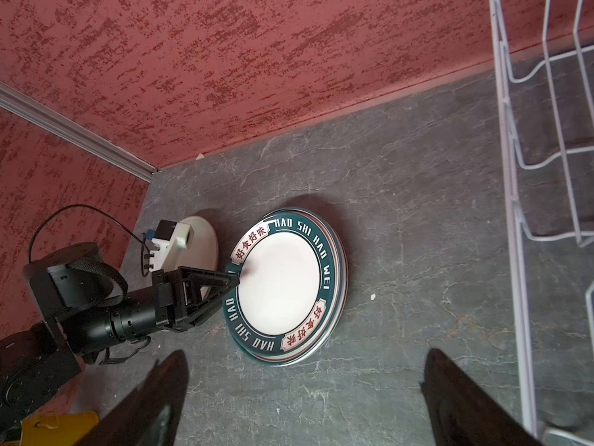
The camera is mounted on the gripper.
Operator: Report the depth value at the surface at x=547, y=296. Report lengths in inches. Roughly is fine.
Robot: Looks like 10in.
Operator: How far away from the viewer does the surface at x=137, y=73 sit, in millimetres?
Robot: Close to 478mm.
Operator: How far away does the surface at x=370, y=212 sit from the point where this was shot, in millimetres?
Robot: It's about 377mm away.
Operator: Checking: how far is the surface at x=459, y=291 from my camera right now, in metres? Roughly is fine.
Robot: About 0.29m from the camera.
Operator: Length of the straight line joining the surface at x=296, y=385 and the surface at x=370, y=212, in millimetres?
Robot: About 233mm, straight-line.
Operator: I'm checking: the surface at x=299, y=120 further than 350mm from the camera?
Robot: yes
